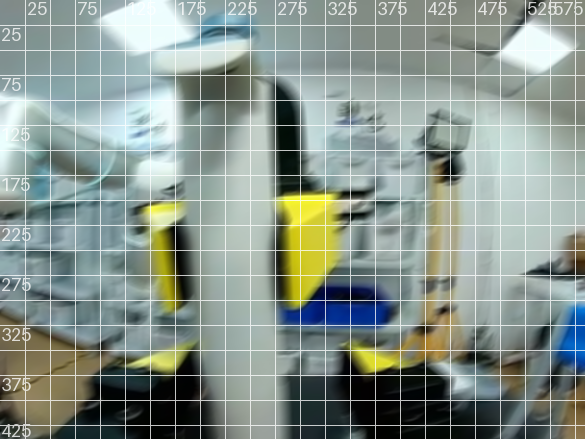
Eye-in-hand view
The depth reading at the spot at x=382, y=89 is 2.34 m.
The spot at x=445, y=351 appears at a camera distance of 2.05 m.
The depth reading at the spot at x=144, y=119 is 2.52 m.
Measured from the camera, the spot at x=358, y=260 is 1.72 m away.
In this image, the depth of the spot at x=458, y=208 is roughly 2.21 m.
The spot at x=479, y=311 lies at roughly 2.12 m from the camera.
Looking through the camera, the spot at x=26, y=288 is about 2.17 m away.
